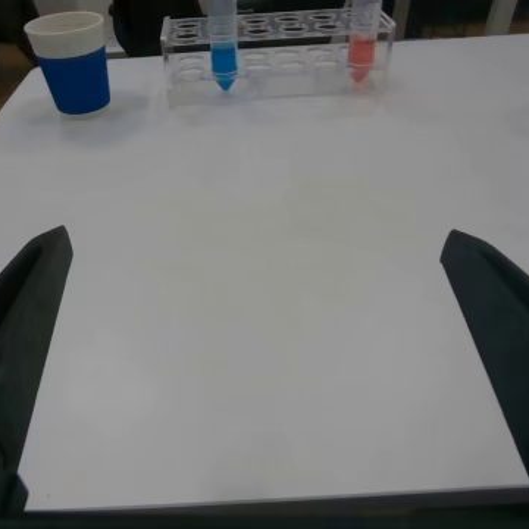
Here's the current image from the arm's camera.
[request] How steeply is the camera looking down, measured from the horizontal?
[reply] approximately 43 deg
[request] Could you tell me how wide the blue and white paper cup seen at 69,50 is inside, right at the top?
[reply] approximately 6.7 cm
